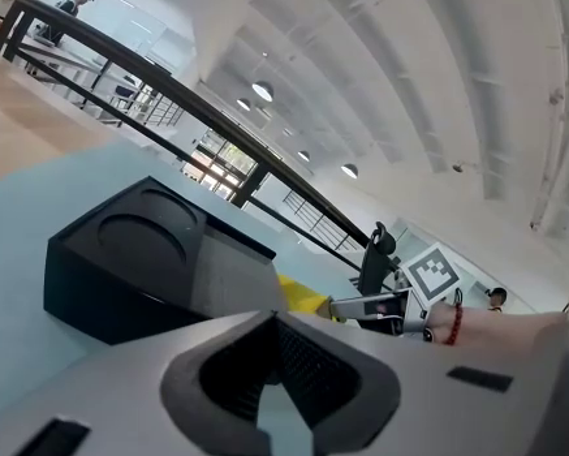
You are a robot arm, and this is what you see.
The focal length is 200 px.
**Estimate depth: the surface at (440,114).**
around 277.7 centimeters

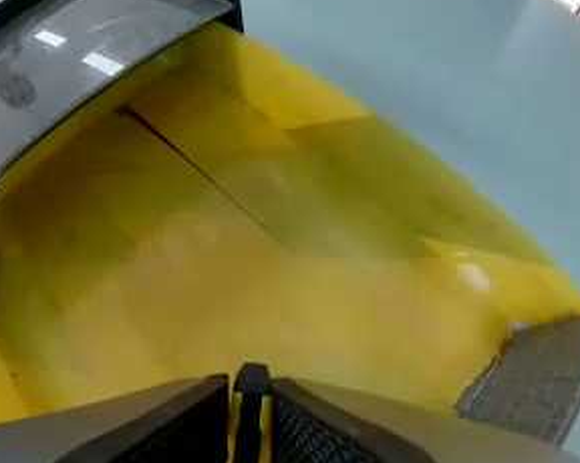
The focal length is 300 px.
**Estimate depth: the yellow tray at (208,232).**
around 13.7 centimeters

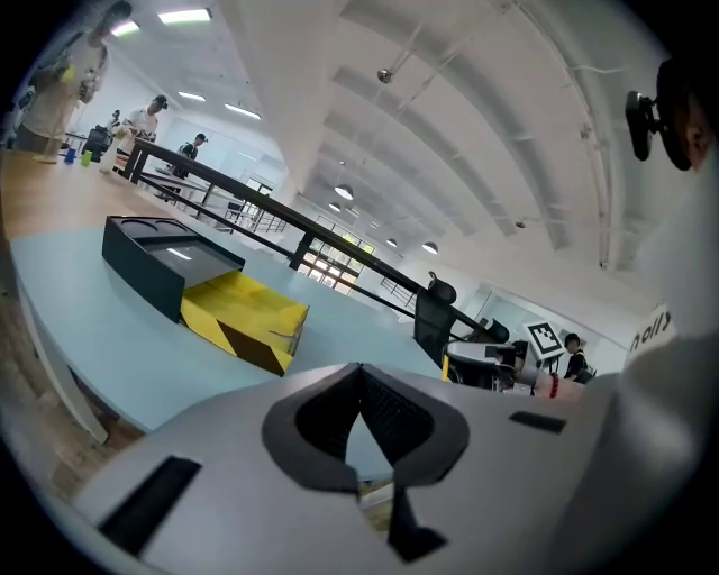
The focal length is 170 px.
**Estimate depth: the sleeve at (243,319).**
around 29.4 centimeters

